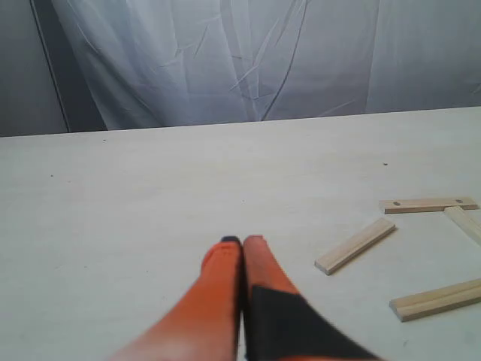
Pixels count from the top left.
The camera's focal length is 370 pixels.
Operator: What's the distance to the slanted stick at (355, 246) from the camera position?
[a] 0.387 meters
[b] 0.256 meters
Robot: a
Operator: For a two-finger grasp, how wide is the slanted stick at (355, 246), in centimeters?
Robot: 1.9 centimeters
